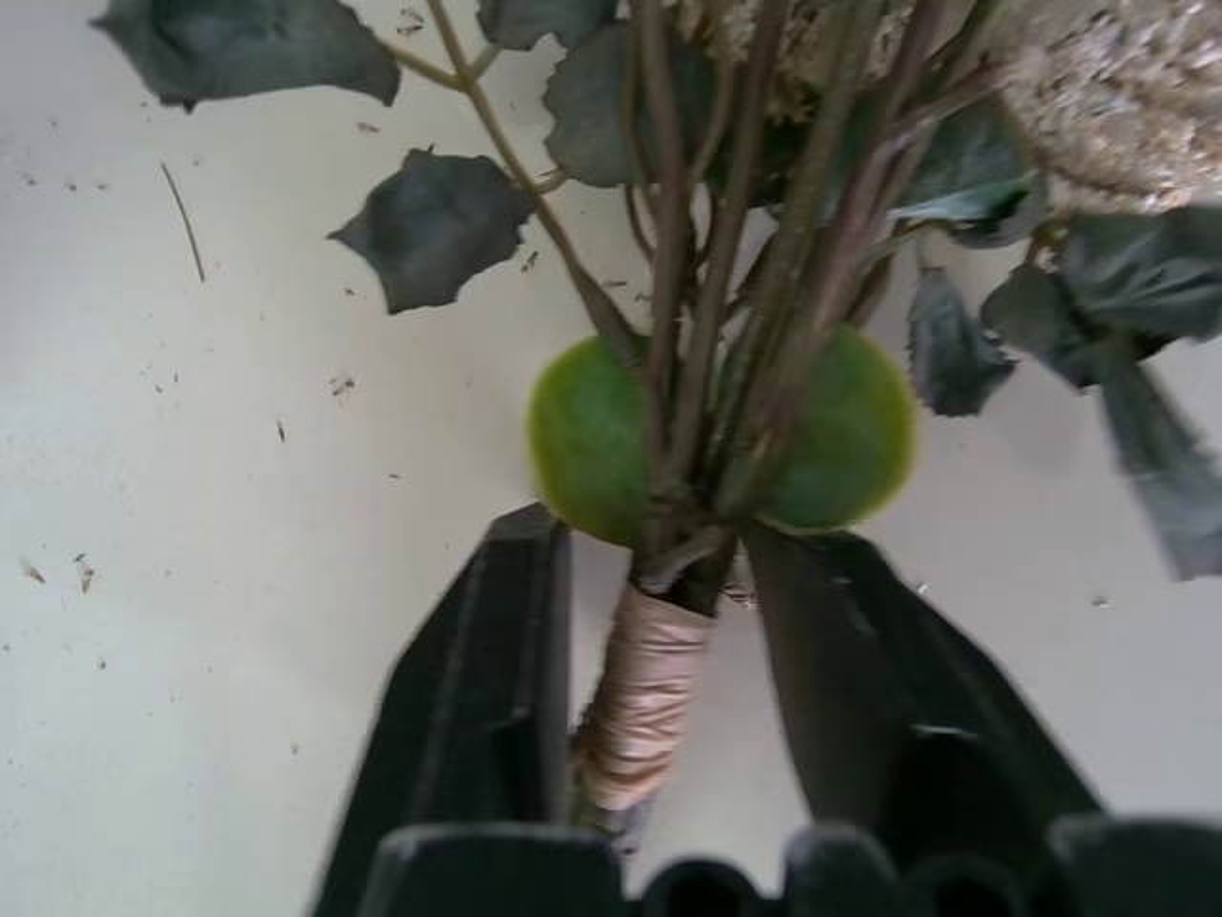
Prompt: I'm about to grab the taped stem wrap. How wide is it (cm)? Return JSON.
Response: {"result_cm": 1.2}

